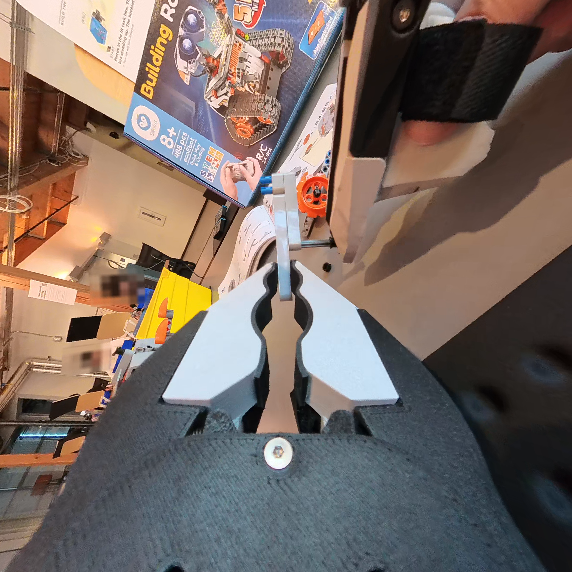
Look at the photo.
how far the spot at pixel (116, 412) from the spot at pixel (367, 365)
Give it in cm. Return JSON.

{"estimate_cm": 7.0}

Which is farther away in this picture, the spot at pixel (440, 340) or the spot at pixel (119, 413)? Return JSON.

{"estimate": "spot at pixel (440, 340)"}

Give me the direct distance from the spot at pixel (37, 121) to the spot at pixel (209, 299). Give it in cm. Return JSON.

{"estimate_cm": 690.9}

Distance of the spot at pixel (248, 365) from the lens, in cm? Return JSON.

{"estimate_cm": 7.3}

